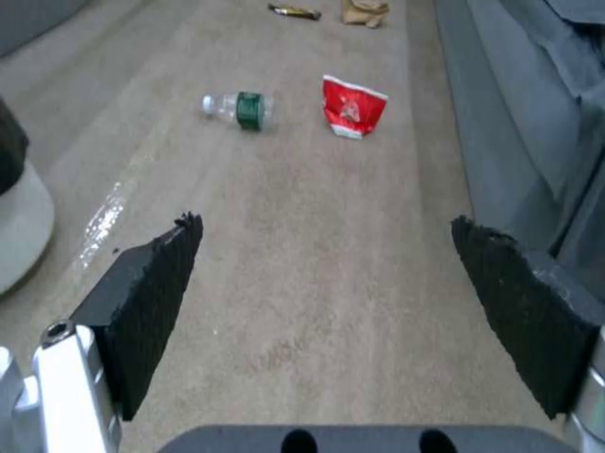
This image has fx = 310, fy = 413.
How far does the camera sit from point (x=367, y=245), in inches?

23.4 inches

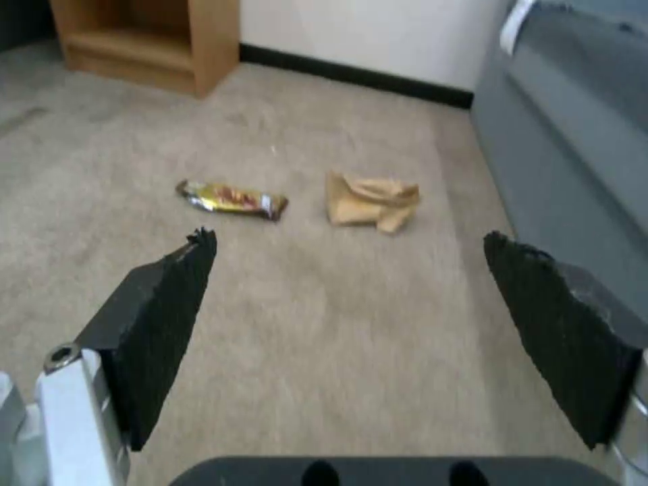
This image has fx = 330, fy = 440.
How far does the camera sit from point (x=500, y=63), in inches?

32.4 inches

